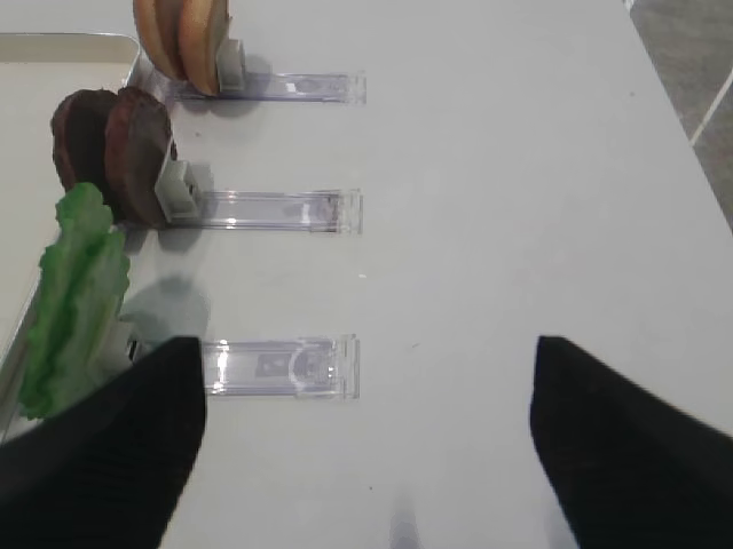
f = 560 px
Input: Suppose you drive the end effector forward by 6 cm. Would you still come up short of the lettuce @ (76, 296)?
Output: Yes
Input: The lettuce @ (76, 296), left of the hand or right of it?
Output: Left
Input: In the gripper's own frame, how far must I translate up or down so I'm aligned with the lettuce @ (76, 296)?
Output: 4.3 cm down
